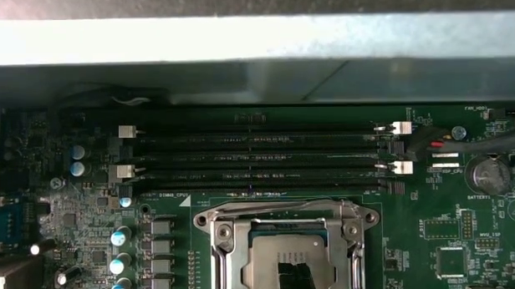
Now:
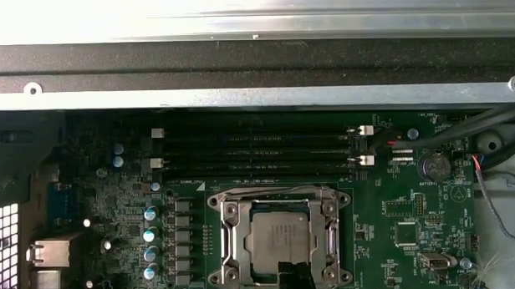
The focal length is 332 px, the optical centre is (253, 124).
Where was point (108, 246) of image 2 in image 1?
[62, 281]
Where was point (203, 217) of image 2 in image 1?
[188, 241]
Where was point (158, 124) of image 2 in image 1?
[129, 120]
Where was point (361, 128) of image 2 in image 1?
[395, 125]
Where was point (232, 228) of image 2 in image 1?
[225, 255]
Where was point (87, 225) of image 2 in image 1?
[35, 252]
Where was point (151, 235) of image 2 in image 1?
[120, 264]
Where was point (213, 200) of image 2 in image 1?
[201, 218]
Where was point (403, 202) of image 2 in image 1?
[446, 221]
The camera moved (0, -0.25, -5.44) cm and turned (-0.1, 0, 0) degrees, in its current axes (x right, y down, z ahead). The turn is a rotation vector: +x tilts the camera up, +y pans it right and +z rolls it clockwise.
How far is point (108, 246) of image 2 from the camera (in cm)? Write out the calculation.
Same point in image 1: (62, 281)
Lens distortion: small
With the camera's turn undone = (62, 281) rotated by (0.1, 0, 0) degrees = (62, 280)
Disparity in x = 62 − 108 = -46 px
Pixels from centre = 62 − 253 = -191 px
Depth = (focal length × move right − pixels from centre × move ahead) / disparity = (332 × 0 − (-191) × (-5.44)) / (-46) = (0 − 1039.04) / (-46) = -1039.04 / (-46) = 22.6 cm
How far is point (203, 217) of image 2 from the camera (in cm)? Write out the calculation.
Same point in image 1: (188, 241)
Lens distortion: small
With the camera's turn undone = (188, 241) rotated by (0.1, 0, 0) degrees = (188, 240)
Disparity in y = 240 − 217 = 23 px
Pixels from centre = 240 − 124 = 116 px
Depth = (focal length × move down − pixels from centre × move ahead) / disparity = (332 × (-0.25) − 116 × (-5.44)) / 23 = (-83 − (-631.04)) / 23 = 548.04 / 23 = 23.8 cm
